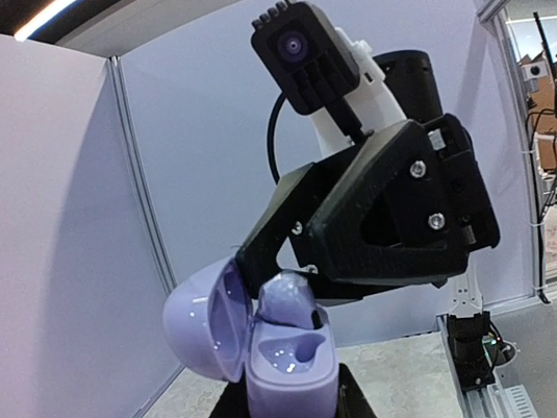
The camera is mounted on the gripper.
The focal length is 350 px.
**Question:** distance camera point <261, 403>
Use centimetres. Just the number.
**Answer:** 6.6

**Question:** Depth to point <154, 42>, please. Use centimetres. Just the number.
**Answer:** 90.5

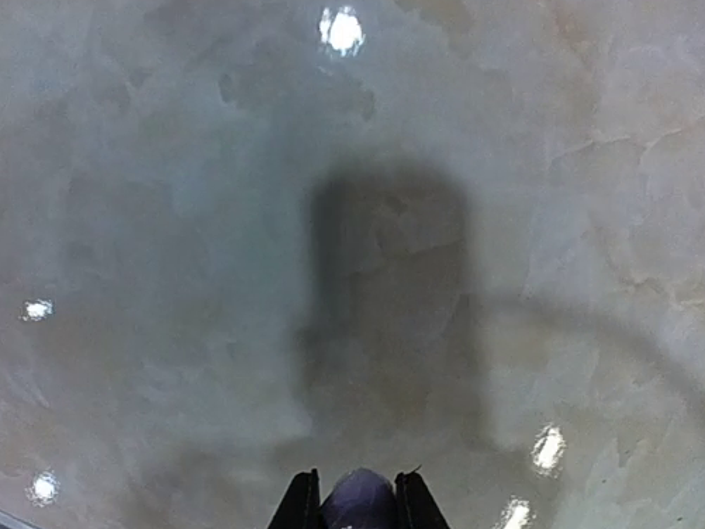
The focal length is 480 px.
**Question:** distance camera point <498, 365>
Use centimetres. Just the number.
**Answer:** 11.8

**Question:** Depth to point <64, 48>, please. Use centimetres. Just the number.
**Answer:** 9.9

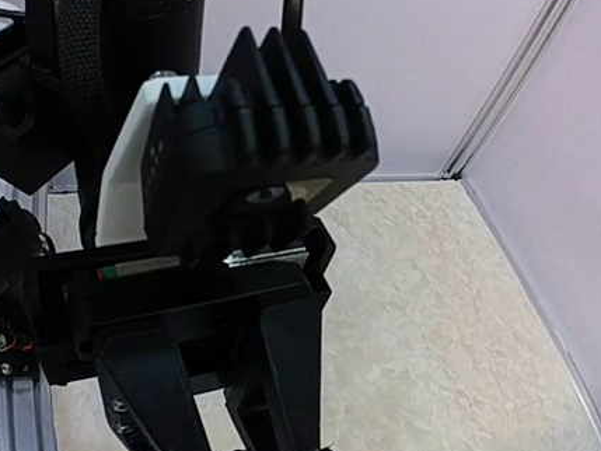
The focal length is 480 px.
**Question:** distance camera point <422, 317>
Use centimetres. Just the number.
**Answer:** 63.3

**Question:** Depth to point <517, 216>, please. Use centimetres. Just the number.
**Answer:** 78.3

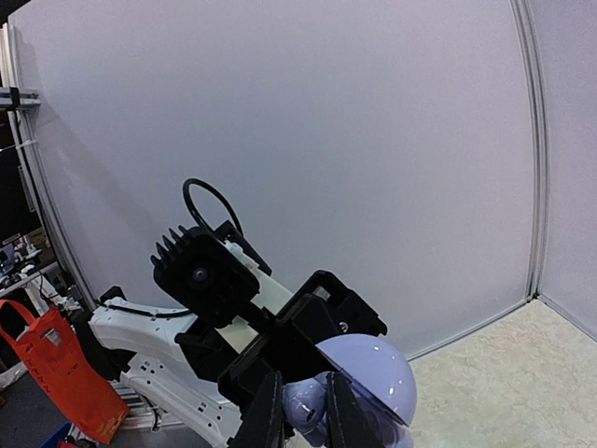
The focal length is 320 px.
**Question:** distance camera point <189, 39>
Use centimetres. Just the number.
**Answer:** 43.0

**Question:** Depth to point <312, 290>, please. Use centimetres. Just the number.
**Answer:** 19.2

